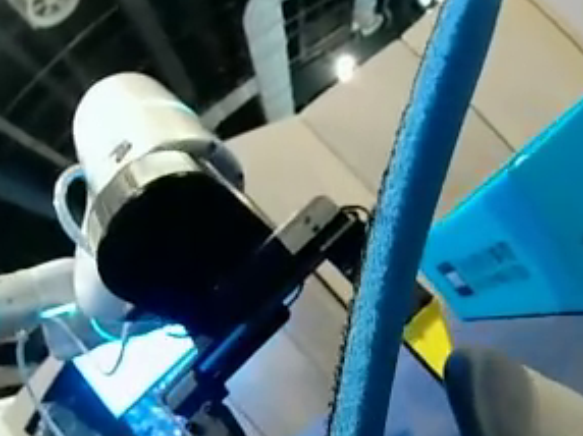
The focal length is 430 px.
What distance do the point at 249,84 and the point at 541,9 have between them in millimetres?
4352

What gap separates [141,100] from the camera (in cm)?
30.6

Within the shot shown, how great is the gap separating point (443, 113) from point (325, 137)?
2394 mm

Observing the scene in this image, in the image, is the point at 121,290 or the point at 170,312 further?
the point at 170,312

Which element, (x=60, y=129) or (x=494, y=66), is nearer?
(x=494, y=66)

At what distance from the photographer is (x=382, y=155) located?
2358 mm

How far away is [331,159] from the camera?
236.6 cm

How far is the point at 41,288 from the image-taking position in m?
0.592

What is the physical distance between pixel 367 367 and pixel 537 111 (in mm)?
2631

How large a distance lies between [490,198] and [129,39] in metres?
4.744

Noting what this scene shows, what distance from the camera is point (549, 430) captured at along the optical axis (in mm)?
73

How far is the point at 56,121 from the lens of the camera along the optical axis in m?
4.270

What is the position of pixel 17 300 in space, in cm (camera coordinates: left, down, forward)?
(41.2, 9.3, 54.1)

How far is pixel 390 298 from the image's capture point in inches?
3.12

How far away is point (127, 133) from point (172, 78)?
5193mm

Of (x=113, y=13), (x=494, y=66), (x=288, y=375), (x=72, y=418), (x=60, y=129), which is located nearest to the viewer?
(x=288, y=375)

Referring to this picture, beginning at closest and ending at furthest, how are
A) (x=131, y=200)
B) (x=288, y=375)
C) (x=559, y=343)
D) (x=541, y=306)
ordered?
(x=131, y=200)
(x=559, y=343)
(x=541, y=306)
(x=288, y=375)

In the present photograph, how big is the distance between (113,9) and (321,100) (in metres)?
2.824

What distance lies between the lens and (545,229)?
0.298 m

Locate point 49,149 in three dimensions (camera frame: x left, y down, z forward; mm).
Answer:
(2803, -957, 4449)

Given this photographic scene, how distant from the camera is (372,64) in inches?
97.00

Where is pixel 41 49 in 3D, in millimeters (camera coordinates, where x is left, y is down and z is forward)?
(2460, -1825, 3535)

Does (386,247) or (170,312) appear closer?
(386,247)
